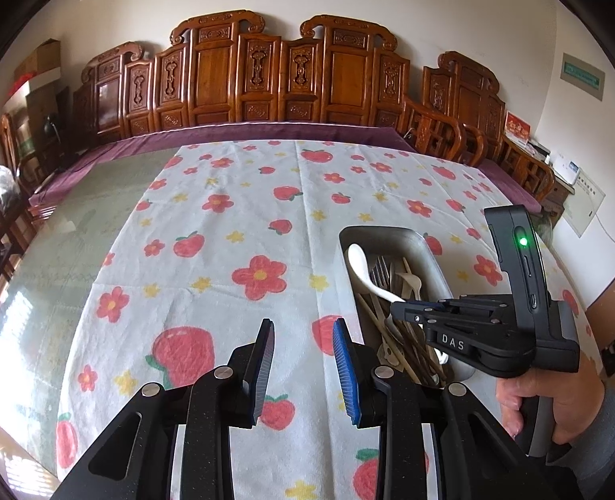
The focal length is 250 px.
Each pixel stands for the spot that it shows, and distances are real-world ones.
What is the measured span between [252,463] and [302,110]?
134.8 centimetres

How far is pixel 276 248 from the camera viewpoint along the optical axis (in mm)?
342

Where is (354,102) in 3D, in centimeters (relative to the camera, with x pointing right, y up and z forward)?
(24.8, 79.1, 112.6)

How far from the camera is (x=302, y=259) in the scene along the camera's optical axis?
332 millimetres

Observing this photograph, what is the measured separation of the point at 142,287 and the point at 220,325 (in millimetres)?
131

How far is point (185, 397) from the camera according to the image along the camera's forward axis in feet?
0.214

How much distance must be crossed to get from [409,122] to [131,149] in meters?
1.418

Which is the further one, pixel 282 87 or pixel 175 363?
pixel 282 87

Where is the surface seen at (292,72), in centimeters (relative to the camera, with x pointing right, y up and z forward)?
(-7.5, 91.2, 102.3)

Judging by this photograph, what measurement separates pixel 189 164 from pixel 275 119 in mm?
805

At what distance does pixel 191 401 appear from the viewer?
5.7cm

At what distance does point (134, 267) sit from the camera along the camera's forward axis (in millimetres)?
295

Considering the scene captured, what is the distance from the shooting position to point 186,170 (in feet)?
1.639

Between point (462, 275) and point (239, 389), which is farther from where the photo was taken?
point (462, 275)

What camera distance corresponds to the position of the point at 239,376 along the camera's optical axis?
0.075 meters

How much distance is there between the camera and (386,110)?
1153 mm

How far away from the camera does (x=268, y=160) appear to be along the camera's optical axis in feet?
1.767

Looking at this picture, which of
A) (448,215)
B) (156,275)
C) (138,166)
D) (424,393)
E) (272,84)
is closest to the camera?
(424,393)

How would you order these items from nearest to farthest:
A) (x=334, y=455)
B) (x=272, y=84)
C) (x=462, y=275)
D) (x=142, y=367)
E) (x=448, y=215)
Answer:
(x=334, y=455) → (x=142, y=367) → (x=462, y=275) → (x=448, y=215) → (x=272, y=84)

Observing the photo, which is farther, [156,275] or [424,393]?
[156,275]

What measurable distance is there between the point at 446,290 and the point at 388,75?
1.313 m

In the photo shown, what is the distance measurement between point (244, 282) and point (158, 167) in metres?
0.446

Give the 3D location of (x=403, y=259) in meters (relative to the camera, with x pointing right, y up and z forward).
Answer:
(0.140, -0.013, 0.342)
